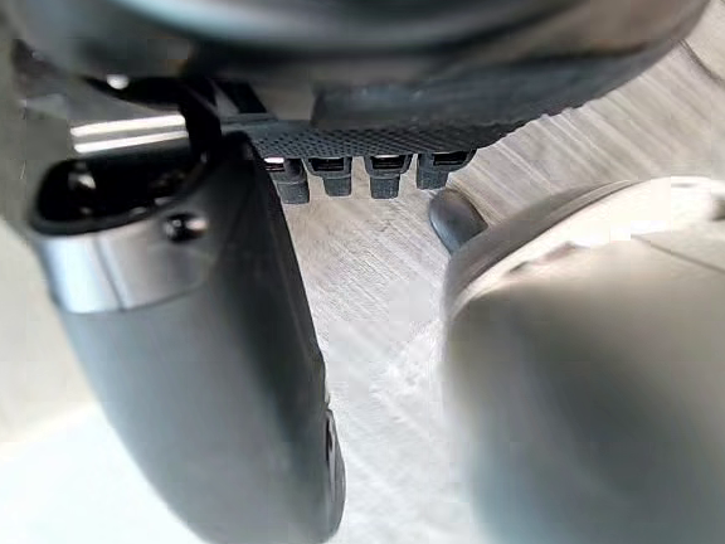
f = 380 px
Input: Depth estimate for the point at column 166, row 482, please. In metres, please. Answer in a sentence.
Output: The depth is 0.063 metres.
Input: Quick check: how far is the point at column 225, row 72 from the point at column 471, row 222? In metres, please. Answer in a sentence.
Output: I get 0.580 metres.
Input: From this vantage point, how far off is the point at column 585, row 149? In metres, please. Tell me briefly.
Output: Estimated at 0.574 metres.
